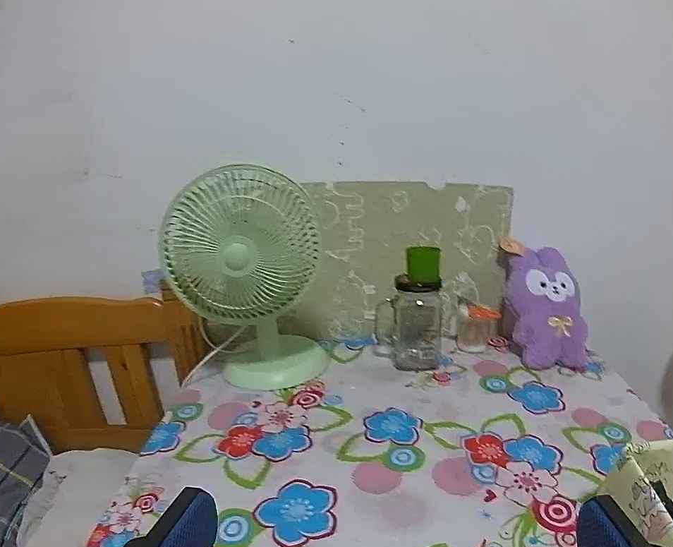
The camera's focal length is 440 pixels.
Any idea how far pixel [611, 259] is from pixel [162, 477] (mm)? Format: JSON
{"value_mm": 851}
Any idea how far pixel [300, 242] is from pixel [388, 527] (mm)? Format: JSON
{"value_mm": 350}
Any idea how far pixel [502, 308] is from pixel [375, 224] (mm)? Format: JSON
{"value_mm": 283}
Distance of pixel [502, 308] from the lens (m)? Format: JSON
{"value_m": 0.770}
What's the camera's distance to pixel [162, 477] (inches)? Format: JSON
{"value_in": 17.0}
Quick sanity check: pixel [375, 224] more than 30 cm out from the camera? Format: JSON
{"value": true}
